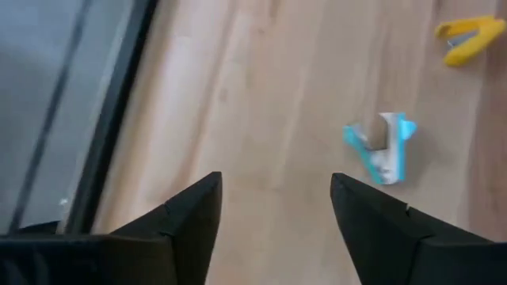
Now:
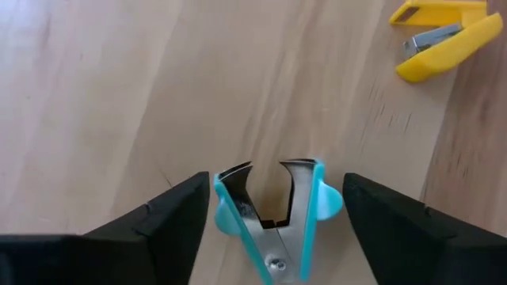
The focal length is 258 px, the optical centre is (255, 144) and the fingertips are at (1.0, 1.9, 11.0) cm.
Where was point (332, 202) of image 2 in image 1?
[410, 129]
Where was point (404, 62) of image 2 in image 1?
[446, 55]
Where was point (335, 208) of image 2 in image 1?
[412, 131]
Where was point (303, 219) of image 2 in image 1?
[395, 143]
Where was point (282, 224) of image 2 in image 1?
[383, 149]
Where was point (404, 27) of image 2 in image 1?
[444, 36]
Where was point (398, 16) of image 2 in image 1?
[439, 31]
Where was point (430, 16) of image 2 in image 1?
[458, 28]
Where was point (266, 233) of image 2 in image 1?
[376, 154]
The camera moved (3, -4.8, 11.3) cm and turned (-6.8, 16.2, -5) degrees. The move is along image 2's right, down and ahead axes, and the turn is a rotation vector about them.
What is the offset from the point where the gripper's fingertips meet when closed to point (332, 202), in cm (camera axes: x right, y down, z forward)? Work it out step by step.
In image 1: (410, 129)
Lens distortion: small
Without the rotation = (410, 129) rotated by (6.8, -16.2, 5) degrees = (326, 111)
Parallax in y = 111 - 202 = -91 px
Pixels from centre = 111 - 144 = -33 px
Depth = (focal length * move down - pixels from centre * move ahead) / parallax = (258 * (-4.8) - (-33) * 11.3) / (-91) = (-1238.4 - (-372.9)) / (-91) = -865.5 / (-91) = 9.5 cm
Right of the camera = (x - centre x) * depth / focal length = (332 - 255) * 9.5 / 258 = 2.8 cm
Down from the camera = (y - centre y) * depth / focal length = (202 - 144) * 9.5 / 258 = 2.1 cm
From the fingertips = (right, down, depth) - fingertips = (2.8, 2.1, 9.5) - (1.0, 1.9, 11.0) = (1.8, 0.2, -1.5) cm
Between the fingers? yes
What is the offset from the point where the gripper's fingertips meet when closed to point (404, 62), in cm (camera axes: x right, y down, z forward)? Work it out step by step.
In image 1: (446, 55)
Lens distortion: small
Without the rotation = (446, 55) rotated by (6.8, -16.2, 5) degrees = (363, 48)
Parallax in x = 363 - 404 = -41 px
Pixels from centre = 363 - 255 = 108 px
Depth = (focal length * move right - pixels from centre * move ahead) / parallax = (258 * 3 - 108 * 11.3) / (-41) = (774 - 1220.4) / (-41) = -446.4 / (-41) = 10.9 cm
Right of the camera = (x - centre x) * depth / focal length = (404 - 255) * 10.9 / 258 = 6.3 cm
Down from the camera = (y - centre y) * depth / focal length = (62 - 144) * 10.9 / 258 = -3.5 cm
From the fingertips = (right, down, depth) - fingertips = (6.3, -3.5, 10.9) - (1.0, 1.9, 11.0) = (5.3, -5.4, -0.1) cm
Between the fingers? no
